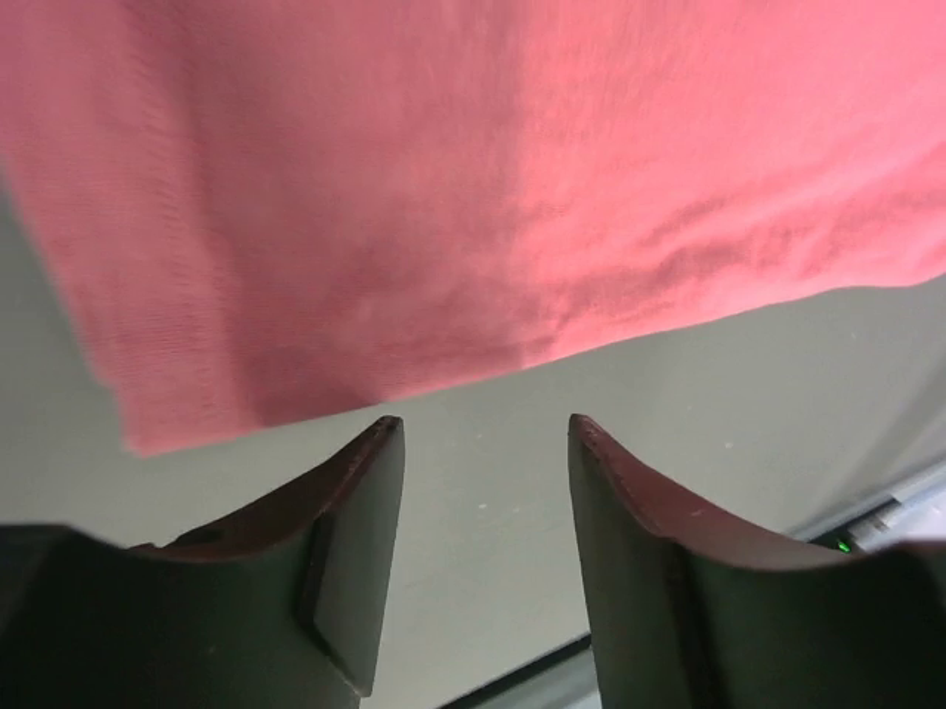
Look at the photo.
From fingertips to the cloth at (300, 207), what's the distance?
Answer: approximately 2.8 inches
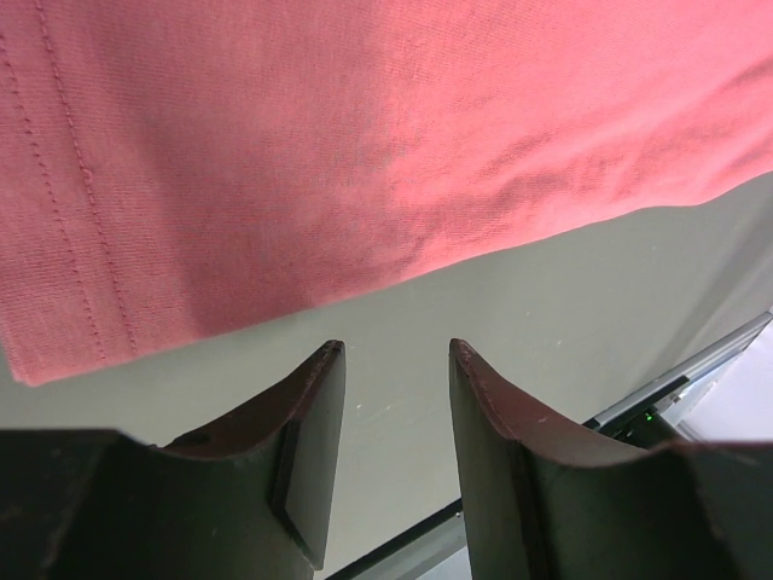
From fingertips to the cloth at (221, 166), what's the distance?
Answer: approximately 3.0 inches
